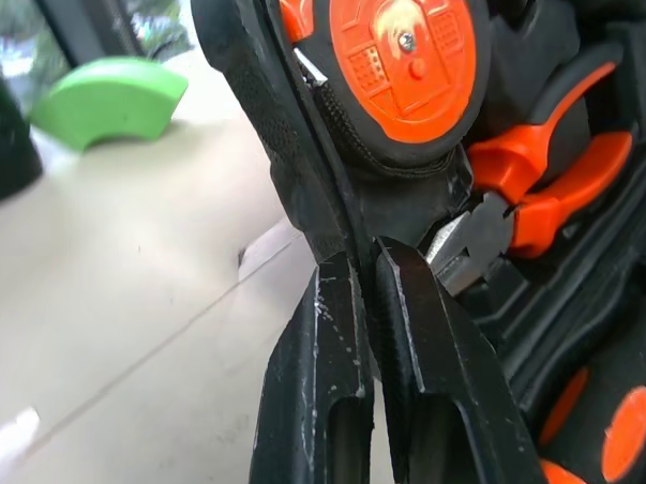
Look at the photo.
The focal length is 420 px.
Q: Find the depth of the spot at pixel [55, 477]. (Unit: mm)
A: 150
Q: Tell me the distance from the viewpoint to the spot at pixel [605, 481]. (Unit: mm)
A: 111
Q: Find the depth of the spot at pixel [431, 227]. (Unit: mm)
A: 117
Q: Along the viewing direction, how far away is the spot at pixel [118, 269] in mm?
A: 227
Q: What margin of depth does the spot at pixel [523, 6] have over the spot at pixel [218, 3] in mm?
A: 40
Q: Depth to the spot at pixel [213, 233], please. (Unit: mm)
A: 233
